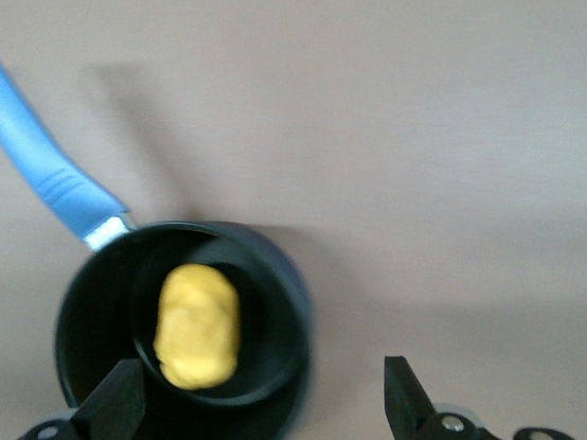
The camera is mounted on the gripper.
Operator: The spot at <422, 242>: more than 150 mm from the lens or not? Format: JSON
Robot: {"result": true}
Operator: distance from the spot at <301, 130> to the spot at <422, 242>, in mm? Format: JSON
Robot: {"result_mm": 124}
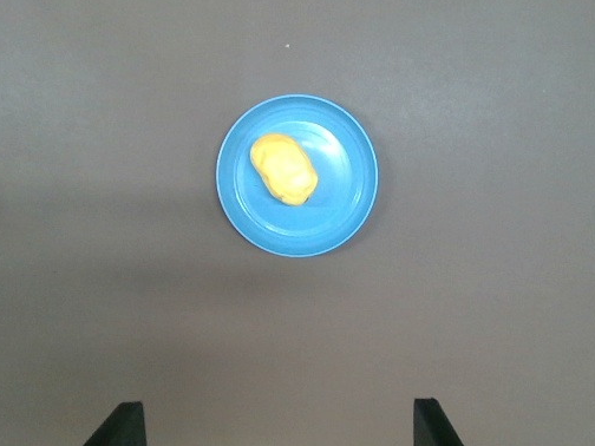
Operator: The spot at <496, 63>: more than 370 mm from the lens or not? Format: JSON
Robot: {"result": true}
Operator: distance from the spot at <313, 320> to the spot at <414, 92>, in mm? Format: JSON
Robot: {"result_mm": 316}
